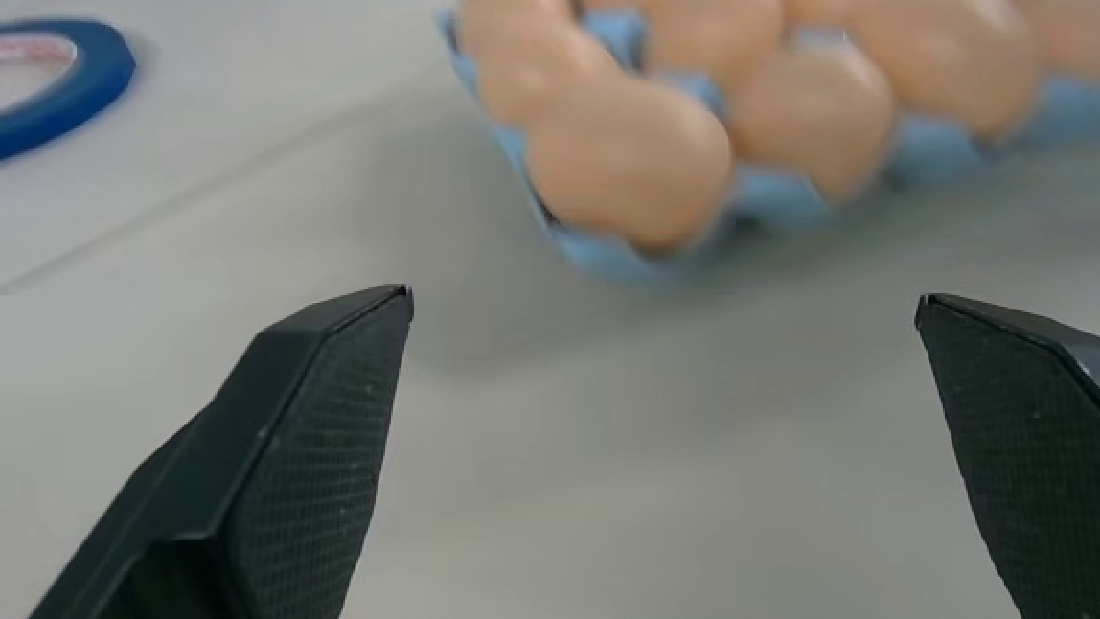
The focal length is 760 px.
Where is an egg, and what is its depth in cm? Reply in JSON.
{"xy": [627, 160], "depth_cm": 16.9}
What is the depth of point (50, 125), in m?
0.283
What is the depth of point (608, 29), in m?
0.227
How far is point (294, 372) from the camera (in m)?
0.069
